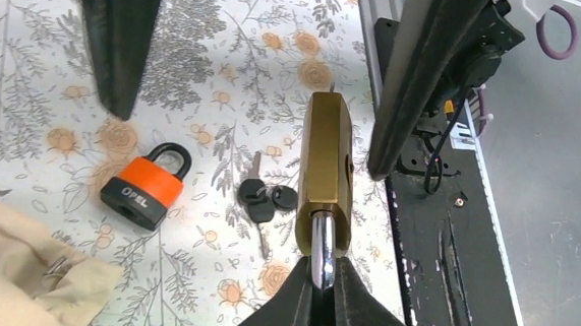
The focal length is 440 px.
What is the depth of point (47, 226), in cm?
30.5
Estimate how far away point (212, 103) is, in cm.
39.3
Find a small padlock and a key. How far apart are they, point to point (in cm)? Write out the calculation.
Small padlock: pixel (139, 193), depth ≈ 31.4 cm
Key: pixel (258, 209), depth ≈ 36.7 cm
Offset across the image ≈ 7.8 cm
Depth offset = 36.7 - 31.4 = 5.3 cm
Distance = √(offset across the image² + depth offset²) = √(7.8² + 5.3²) = 9.4 cm
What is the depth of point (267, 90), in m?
0.421
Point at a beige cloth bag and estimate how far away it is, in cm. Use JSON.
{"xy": [28, 295], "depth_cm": 26.9}
